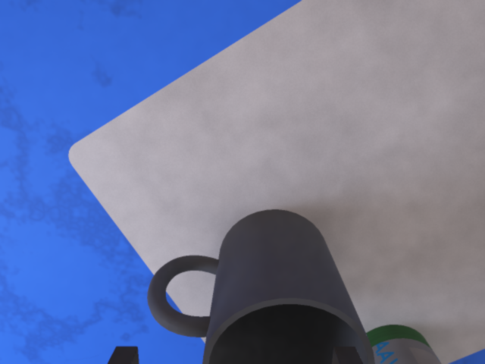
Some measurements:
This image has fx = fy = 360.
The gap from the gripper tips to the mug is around 3.9 centimeters.
